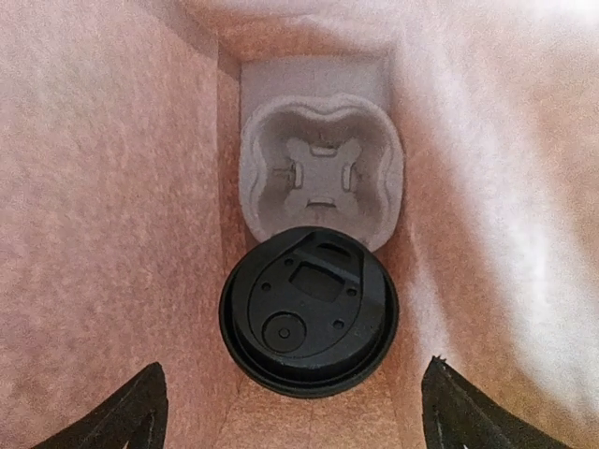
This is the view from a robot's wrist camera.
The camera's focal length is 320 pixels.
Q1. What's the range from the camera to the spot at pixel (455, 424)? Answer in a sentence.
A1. The spot at pixel (455, 424) sits 7.0 cm from the camera.

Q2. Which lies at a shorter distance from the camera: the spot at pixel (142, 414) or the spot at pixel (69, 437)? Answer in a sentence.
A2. For the spot at pixel (142, 414) versus the spot at pixel (69, 437), closer to the camera is the spot at pixel (69, 437).

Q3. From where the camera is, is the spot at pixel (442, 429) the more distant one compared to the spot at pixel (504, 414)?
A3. Yep.

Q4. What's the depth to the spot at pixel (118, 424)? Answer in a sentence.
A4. The distance between the lens and the spot at pixel (118, 424) is 6.1 cm.

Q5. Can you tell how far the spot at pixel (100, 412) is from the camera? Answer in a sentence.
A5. From the look of it, the spot at pixel (100, 412) is 6.1 cm from the camera.

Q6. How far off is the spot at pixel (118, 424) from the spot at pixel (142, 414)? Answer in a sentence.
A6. As the crow flies, the spot at pixel (142, 414) to the spot at pixel (118, 424) is 1.4 cm.

